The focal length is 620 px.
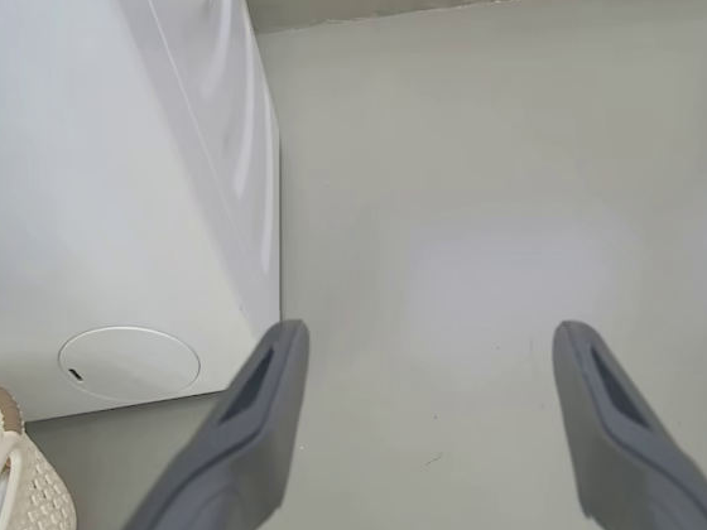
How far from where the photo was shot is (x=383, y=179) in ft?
2.440

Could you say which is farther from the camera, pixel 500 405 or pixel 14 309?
pixel 500 405

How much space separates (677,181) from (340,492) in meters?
0.493

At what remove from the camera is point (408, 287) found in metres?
0.630

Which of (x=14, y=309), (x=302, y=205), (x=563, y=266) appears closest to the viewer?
(x=14, y=309)

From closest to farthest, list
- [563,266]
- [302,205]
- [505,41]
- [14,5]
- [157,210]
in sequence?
[14,5], [157,210], [563,266], [302,205], [505,41]

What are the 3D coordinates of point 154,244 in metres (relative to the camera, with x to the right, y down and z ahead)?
(-0.130, -0.014, 0.423)

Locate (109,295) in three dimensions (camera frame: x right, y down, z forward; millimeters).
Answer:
(-171, 21, 458)

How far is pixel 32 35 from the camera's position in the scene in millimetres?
314

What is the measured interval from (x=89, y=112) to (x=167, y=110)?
0.133 ft

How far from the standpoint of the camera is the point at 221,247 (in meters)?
0.438

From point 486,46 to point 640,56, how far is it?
0.222 m

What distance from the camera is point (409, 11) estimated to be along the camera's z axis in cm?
100.8

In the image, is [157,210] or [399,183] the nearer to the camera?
[157,210]

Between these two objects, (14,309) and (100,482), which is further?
(100,482)

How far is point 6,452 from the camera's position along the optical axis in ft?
1.340

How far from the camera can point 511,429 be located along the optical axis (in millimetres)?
509

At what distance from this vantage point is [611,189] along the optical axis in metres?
0.673

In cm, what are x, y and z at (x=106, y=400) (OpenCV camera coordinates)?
(-21.1, 11.6, 56.0)

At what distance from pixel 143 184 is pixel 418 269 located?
0.325 meters

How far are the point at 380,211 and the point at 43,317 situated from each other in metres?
0.363

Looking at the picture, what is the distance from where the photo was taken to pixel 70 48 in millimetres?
320

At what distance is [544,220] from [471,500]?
0.316 m
